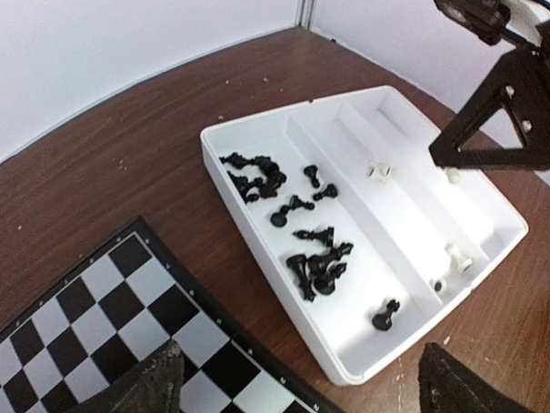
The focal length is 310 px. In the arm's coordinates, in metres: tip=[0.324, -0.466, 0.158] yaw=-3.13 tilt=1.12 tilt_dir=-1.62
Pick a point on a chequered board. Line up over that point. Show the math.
Chequered board: at (130, 298)
Where the gripper would land: (278, 391)
Gap right in the image ≈ -0.121 m
Gap up in the image ≈ 0.056 m
Image right, in the arm's axes = (cos(yaw), sin(yaw)) = (cos(-3.13), sin(-3.13)) = (-1.000, -0.012)
Image up, in the arm's axes = (-sin(yaw), cos(yaw)) = (0.012, -1.000)
Move = gap right × image right + gap up × image up = -0.121 × (-1.000, -0.012) + 0.056 × (0.012, -1.000) = (0.122, -0.055) m
Target = tip + move = (0.324, -0.466) + (0.122, -0.055) = (0.446, -0.521) m
Length of the move = √(0.122² + (-0.055)²) = 0.134 m
Lined up to begin with (within 0.02 m)? 0.134 ≥ 0.02, so no
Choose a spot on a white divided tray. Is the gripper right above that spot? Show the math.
White divided tray: at (401, 224)
Where the gripper would land: (278, 391)
Gap right in the image ≈ 0.121 m
Gap up in the image ≈ 0.162 m
Image right, in the arm's axes = (cos(yaw), sin(yaw)) = (cos(-3.13), sin(-3.13)) = (-1.000, -0.012)
Image up, in the arm's axes = (-sin(yaw), cos(yaw)) = (0.012, -1.000)
Move = gap right × image right + gap up × image up = 0.121 × (-1.000, -0.012) + 0.162 × (0.012, -1.000) = (-0.119, -0.163) m
Target = tip + move = (0.324, -0.466) + (-0.119, -0.163) = (0.205, -0.629) m
Length of the move = √((-0.119)² + (-0.163)²) = 0.202 m
Lined up (within 0.02 m)? 0.202 ≥ 0.02, so no
